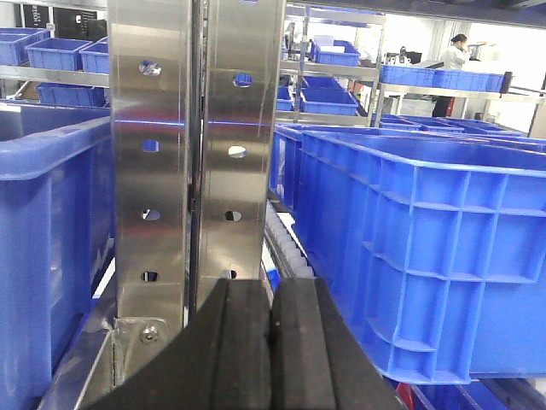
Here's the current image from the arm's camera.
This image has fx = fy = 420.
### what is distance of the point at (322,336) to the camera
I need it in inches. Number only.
3.4

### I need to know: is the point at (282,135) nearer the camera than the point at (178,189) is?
No.

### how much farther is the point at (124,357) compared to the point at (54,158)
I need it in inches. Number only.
3.3

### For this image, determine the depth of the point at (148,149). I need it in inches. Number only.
10.8

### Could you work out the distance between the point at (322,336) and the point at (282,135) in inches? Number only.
27.5

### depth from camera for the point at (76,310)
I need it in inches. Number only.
12.8

